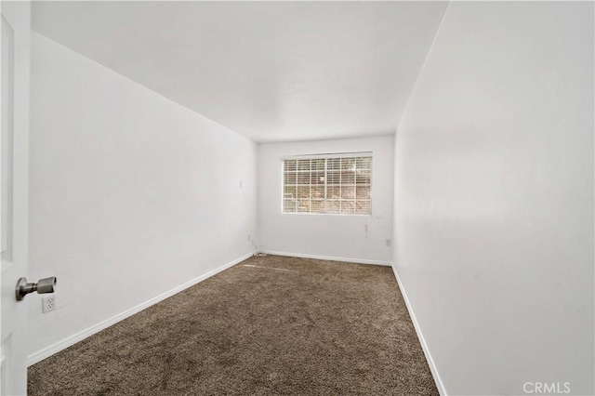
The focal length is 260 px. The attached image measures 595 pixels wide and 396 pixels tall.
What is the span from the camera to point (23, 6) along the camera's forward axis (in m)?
0.81

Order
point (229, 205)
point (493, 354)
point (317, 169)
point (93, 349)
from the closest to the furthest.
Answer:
point (493, 354)
point (93, 349)
point (229, 205)
point (317, 169)

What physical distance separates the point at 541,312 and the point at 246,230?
457 centimetres

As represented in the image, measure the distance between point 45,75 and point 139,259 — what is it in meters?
1.73

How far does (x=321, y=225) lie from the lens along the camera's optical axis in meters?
5.05

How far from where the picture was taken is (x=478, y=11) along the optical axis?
1.16 metres

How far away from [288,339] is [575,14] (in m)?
2.36

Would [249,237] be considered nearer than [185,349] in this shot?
No

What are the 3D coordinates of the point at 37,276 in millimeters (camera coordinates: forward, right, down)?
(1851, -1833, 554)

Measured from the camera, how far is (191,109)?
3377 millimetres

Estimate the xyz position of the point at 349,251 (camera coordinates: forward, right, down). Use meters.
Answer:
(4.88, 0.96, 0.99)

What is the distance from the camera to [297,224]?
5.19 m

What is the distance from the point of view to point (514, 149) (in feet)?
2.83

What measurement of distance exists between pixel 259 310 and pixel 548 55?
2785mm

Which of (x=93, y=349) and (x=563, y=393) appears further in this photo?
(x=93, y=349)

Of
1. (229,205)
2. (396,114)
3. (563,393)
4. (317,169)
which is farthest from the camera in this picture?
(317,169)

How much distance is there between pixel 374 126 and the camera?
4176 mm

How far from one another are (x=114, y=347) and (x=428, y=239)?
2561 mm

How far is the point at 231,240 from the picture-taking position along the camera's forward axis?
14.6 ft

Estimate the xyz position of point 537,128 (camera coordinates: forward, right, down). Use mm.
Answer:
(746, 683, -197)

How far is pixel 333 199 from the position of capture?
5090 millimetres

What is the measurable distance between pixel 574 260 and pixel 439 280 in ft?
3.78

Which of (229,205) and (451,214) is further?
(229,205)
